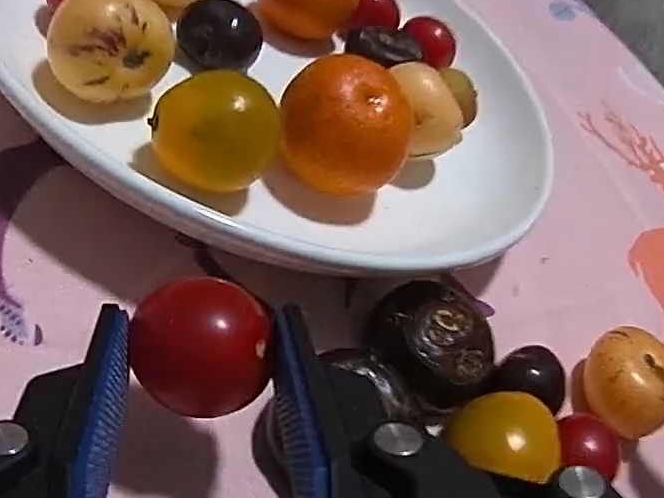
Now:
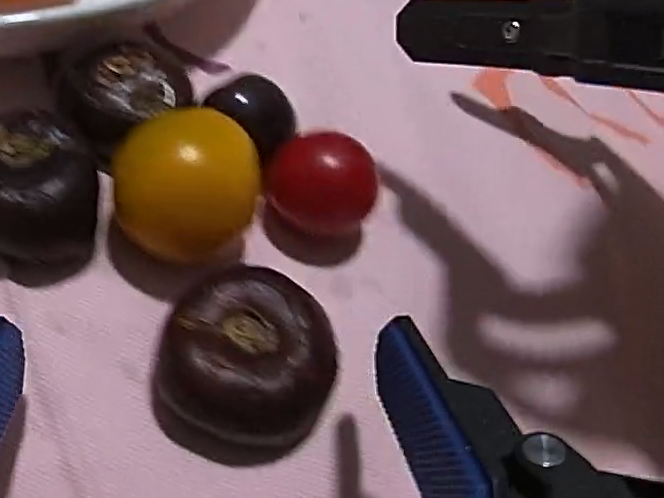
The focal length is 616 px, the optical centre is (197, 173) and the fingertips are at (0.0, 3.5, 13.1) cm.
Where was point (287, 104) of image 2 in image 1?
[563, 377]
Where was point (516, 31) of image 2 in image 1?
out of view
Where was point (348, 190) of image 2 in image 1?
[603, 470]
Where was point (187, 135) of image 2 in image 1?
[514, 422]
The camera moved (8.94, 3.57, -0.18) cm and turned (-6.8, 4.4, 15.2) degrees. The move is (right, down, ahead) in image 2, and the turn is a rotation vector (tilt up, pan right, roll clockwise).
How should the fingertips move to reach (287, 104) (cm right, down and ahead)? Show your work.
Match in image 1: (563, 377)
Lens distortion: too large to triangulate
Depth by eye ≈ 17.9 cm
Right of the camera = (x - centre x) · depth / focal length = (287 - 197) · 17.9 / 616 = 2.6 cm
Down from the camera = (y - centre y) · depth / focal length = (104 - 173) · 17.9 / 616 = -2.0 cm
From the fingertips = (right, down, depth) - fingertips = (2.6, -2.0, 17.9) - (0.0, 3.5, 13.1) = (2.6, -5.5, 4.8) cm
Between the fingers? no
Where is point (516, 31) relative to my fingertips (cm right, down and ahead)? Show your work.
Match in image 1: out of view, so can't triangulate
Depth by eye ≈ 13.5 cm
Right of the camera ≈ 7.9 cm
Down from the camera ≈ -3.5 cm
From the fingertips = (right, down, depth) - fingertips = (7.9, -3.5, 13.5) - (0.0, 3.5, 13.1) = (7.9, -7.0, 0.4) cm
Between the fingers? no
